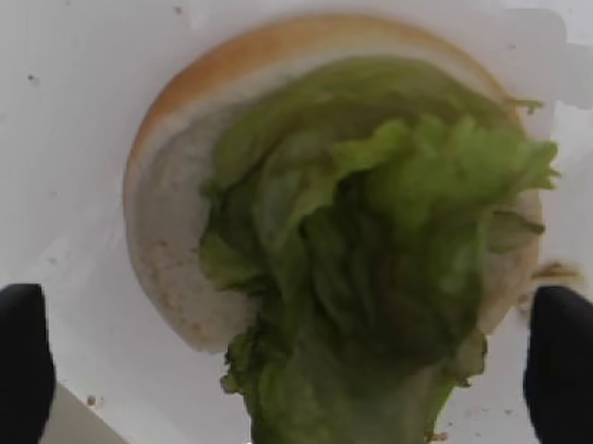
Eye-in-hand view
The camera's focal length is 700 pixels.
Align with the lettuce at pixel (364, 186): left or right? right
how far is the lettuce in front of gripper along the direction its pointing 0.006 m
